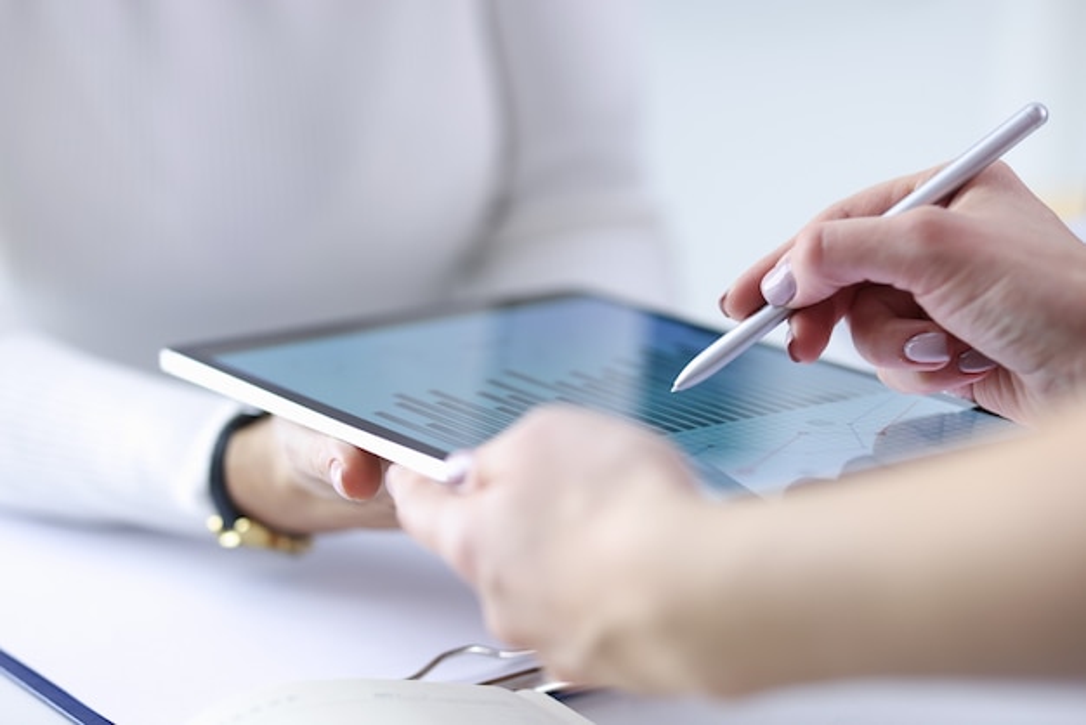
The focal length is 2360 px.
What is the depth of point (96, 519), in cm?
82.0
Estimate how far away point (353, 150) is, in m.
1.03
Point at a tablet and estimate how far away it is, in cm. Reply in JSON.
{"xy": [576, 363], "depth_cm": 75.2}
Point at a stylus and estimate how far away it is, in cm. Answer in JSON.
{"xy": [908, 203], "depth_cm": 67.4}
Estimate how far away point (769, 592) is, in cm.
49.6
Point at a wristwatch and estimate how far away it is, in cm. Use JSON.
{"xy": [229, 512], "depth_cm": 80.3}
